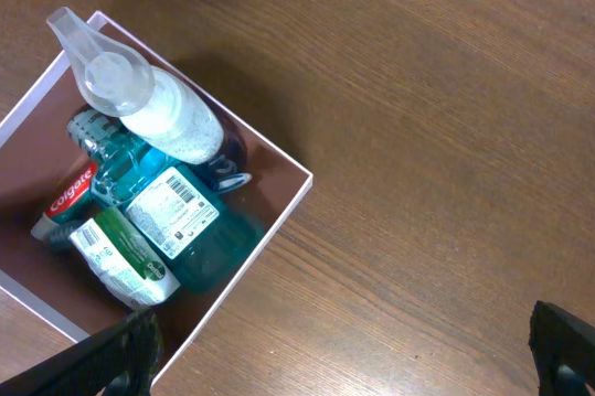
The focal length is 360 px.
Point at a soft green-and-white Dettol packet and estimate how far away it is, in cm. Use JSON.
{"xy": [129, 268], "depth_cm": 27.9}
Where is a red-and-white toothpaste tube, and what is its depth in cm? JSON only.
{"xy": [65, 209], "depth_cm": 31.0}
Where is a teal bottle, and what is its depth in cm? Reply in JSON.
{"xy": [203, 237], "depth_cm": 30.1}
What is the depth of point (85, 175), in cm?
31.2
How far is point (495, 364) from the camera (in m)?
0.351
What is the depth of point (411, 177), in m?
0.354
